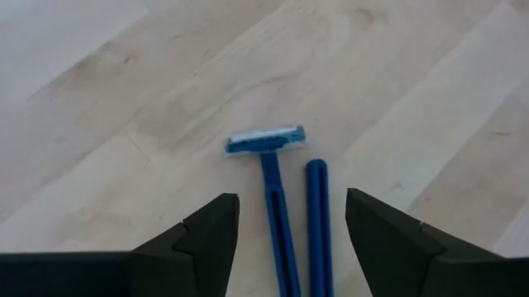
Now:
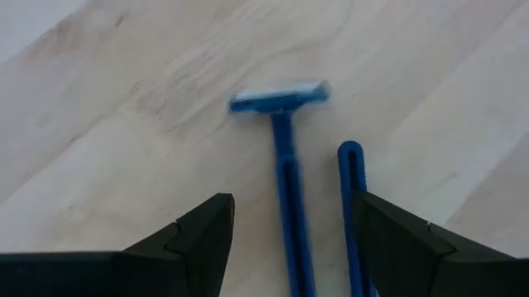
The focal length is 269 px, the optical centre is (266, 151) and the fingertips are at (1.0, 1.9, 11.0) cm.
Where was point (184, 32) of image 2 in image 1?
[180, 67]
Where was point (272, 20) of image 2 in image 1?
[251, 58]
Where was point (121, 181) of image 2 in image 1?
[123, 189]
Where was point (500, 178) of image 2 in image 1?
[438, 187]
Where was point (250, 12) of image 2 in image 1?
[234, 52]
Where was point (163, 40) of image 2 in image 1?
[162, 73]
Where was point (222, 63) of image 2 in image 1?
[210, 92]
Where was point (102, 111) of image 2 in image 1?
[110, 131]
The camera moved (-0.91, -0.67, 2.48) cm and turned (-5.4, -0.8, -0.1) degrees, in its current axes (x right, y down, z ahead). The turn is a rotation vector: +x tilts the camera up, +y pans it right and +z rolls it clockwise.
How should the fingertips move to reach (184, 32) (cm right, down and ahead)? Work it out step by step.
Same point in image 1: (180, 67)
Lens distortion: small
Without the rotation = (180, 67) rotated by (5.4, 0.8, 0.1) degrees = (181, 39)
Disparity in y = 39 - 32 = 7 px, too small to triangulate
Estimated depth ≈ 12.3 cm
Right of the camera = (x - centre x) · depth / focal length = (184 - 266) · 12.3 / 269 = -3.7 cm
Down from the camera = (y - centre y) · depth / focal length = (32 - 151) · 12.3 / 269 = -5.4 cm
From the fingertips = (right, down, depth) - fingertips = (-3.7, -5.4, 12.3) - (1.0, 1.9, 11.0) = (-4.7, -7.3, 1.3) cm
Between the fingers? no
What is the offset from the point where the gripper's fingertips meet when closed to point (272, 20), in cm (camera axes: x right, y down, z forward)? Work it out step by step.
Same point in image 1: (251, 58)
Lens distortion: small
Without the rotation = (251, 58) rotated by (5.4, 0.8, 0.1) degrees = (254, 29)
Disparity in x = 254 - 272 = -18 px
Pixels from centre = 254 - 266 = -12 px
Depth = (focal length · move right - pixels from centre · move ahead) / disparity = (269 · (-0.91) - (-12) · 2.48) / (-18) = (-244.79 - (-29.76)) / (-18) = -215.03 / (-18) = 11.9 cm
Right of the camera = (x - centre x) · depth / focal length = (272 - 266) · 11.9 / 269 = 0.3 cm
Down from the camera = (y - centre y) · depth / focal length = (20 - 151) · 11.9 / 269 = -5.8 cm
From the fingertips = (right, down, depth) - fingertips = (0.3, -5.8, 11.9) - (1.0, 1.9, 11.0) = (-0.7, -7.7, 0.9) cm
Between the fingers? no
